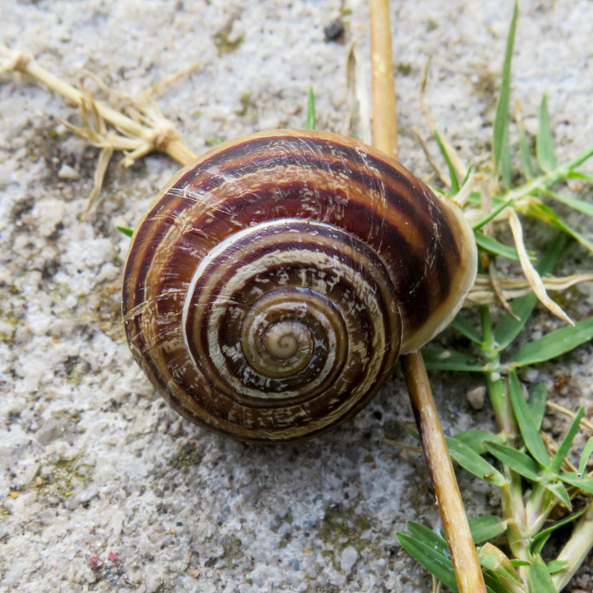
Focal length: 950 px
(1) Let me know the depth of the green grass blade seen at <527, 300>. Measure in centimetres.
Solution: 8.7
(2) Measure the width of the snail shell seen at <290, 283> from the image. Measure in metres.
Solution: 0.028
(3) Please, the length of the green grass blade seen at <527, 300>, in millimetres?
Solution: 12
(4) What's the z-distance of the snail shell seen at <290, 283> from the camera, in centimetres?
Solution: 7.2
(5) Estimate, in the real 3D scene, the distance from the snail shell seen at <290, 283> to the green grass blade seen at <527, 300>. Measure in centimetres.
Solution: 2.6
